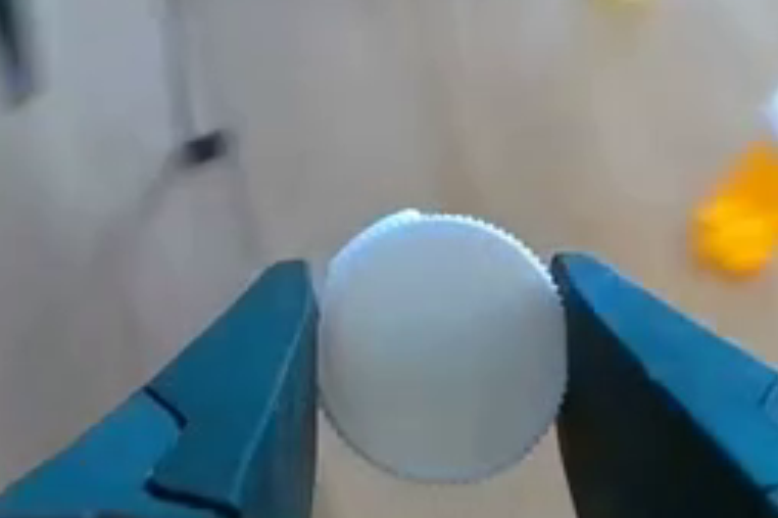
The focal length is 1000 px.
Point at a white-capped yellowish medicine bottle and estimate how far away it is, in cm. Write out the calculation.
Location: (439, 341)
Edge pixels: (442, 216), (442, 482)
Apparent span = 482 - 216 = 266 px
Physical span ≈ 2.6 cm
Distance from the camera = focal length · physical span / apparent span = 1000 · 2.6 / 266 = 9.8 cm
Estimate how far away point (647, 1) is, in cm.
30.7
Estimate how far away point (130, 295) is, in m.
0.398
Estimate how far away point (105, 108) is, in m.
0.441
